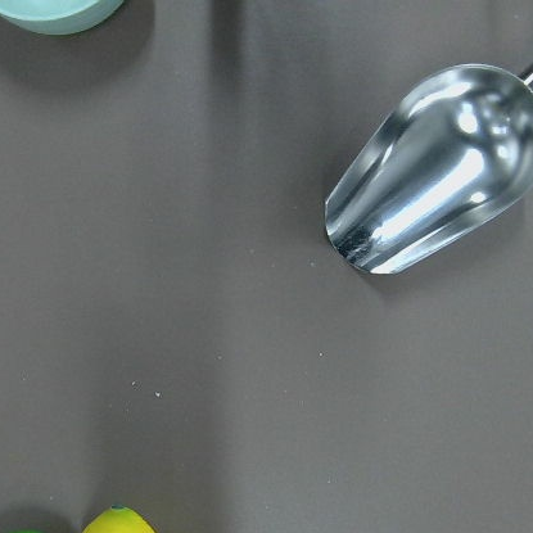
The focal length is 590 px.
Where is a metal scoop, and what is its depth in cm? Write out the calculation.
Location: (457, 153)
Edges: (435, 73), (519, 198)
Apparent size = sqrt((519 - 435)**2 + (198 - 73)**2) = 151 px
Actual size ~ 9.7 cm
Distance = focal length * actual size / apparent size = 590 * 9.7 / 151 = 37.9 cm
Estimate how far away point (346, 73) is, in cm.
43.1
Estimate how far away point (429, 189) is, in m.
0.391
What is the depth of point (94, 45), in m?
0.457
